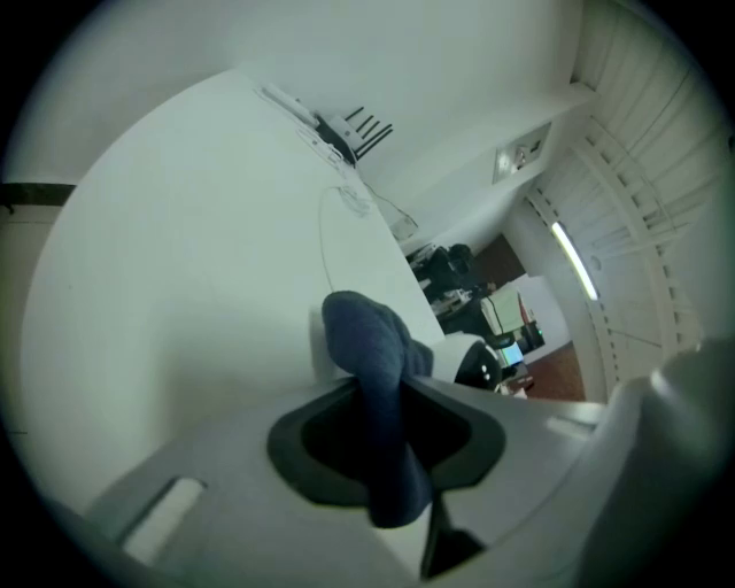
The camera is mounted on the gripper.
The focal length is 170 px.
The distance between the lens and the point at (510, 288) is 1.117 m.
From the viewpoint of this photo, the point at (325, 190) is 0.292 m away.
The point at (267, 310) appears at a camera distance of 0.109 m.
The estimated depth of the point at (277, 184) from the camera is 0.180 m.
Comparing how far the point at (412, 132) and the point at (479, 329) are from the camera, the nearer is the point at (412, 132).
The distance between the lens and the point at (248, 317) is 0.096 m.
